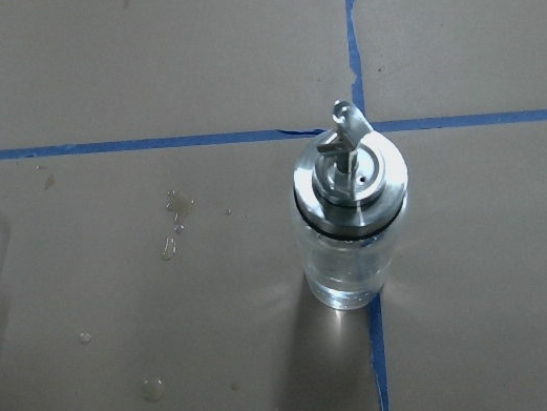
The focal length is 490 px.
the spot at (114, 175) farther than the spot at (306, 158) by (millimeters) = 203
point-to-point distance the spot at (438, 314)–the spot at (306, 158) (millimeters) = 192
3D dist the spot at (198, 408) to the spot at (182, 333) (millimeters) = 55
viewer distance to the spot at (198, 408) (millimeters) = 348
